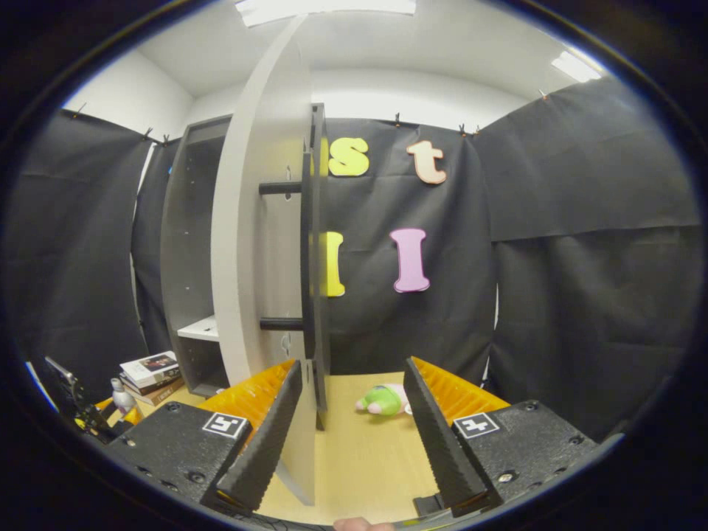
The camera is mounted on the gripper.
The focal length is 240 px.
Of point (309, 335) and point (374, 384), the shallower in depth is point (309, 335).
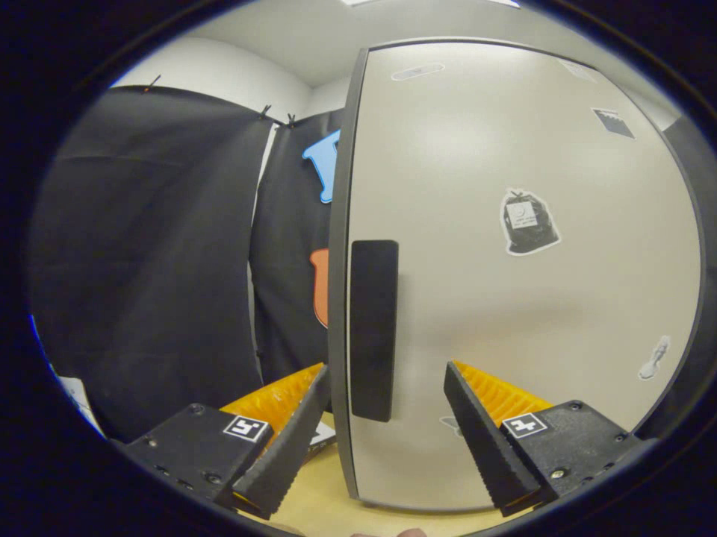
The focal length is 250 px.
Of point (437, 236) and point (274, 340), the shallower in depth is point (437, 236).
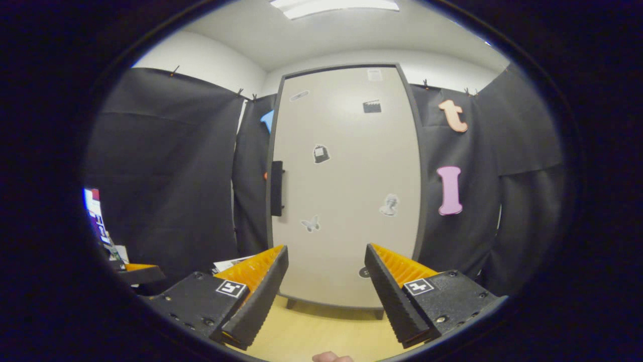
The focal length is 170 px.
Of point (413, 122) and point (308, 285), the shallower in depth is point (413, 122).
